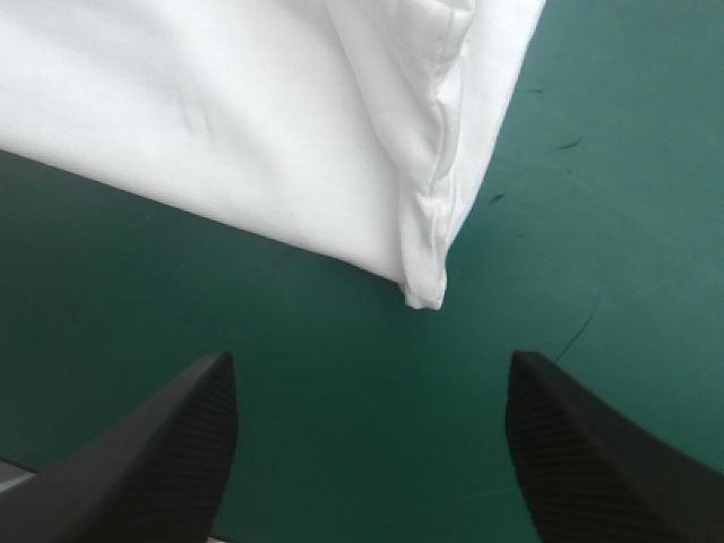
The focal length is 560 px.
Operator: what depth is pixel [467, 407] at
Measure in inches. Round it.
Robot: approx. 9 inches
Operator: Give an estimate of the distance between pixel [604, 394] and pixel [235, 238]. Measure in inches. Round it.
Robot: approx. 6 inches
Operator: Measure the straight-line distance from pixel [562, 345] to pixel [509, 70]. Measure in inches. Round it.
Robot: approx. 4 inches
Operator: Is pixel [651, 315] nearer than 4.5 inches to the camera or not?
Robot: no
